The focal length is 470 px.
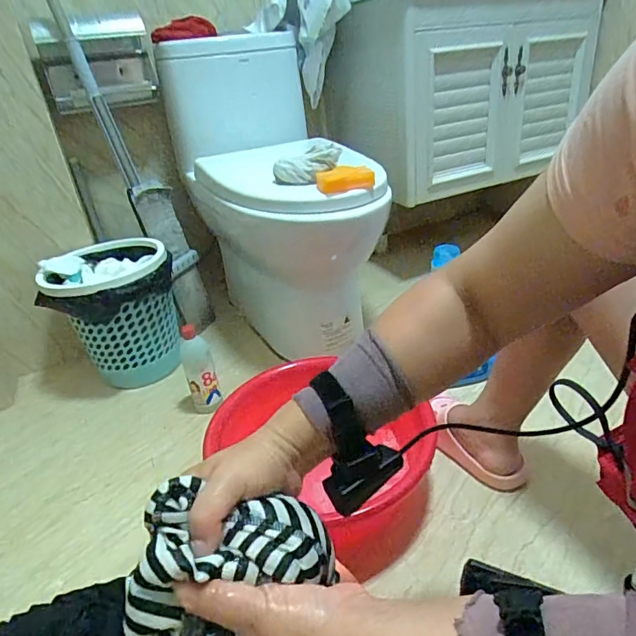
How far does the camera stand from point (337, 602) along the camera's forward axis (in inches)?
11.95

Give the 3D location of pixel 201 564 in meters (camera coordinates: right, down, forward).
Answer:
(-0.076, 0.161, 0.312)

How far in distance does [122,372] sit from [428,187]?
0.871 meters

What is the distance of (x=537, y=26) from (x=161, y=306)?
3.798 feet

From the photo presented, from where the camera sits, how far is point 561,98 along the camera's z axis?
1293mm

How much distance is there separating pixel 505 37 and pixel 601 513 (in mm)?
1095

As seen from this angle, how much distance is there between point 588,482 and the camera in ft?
2.415

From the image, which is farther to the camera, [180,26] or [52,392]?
[52,392]

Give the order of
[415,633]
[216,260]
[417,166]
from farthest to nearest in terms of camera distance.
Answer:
[216,260] > [417,166] > [415,633]

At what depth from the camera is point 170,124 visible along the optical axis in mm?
1314

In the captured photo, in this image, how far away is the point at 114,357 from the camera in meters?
1.036

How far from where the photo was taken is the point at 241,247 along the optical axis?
1183 mm

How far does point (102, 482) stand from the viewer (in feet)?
2.897

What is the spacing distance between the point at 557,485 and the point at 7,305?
3.876 ft

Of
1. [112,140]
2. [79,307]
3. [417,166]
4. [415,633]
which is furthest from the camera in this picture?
[417,166]

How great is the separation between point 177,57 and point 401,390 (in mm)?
1005

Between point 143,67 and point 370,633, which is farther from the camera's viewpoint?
point 143,67

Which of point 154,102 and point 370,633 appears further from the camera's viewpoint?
point 154,102

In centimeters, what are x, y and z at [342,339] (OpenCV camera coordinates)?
(5.7, 4.9, 108.0)

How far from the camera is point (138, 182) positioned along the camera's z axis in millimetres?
1110

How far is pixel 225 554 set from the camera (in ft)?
1.054

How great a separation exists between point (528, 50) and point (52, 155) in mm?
1180

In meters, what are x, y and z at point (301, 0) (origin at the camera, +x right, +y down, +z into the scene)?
(-0.038, -0.732, 1.080)
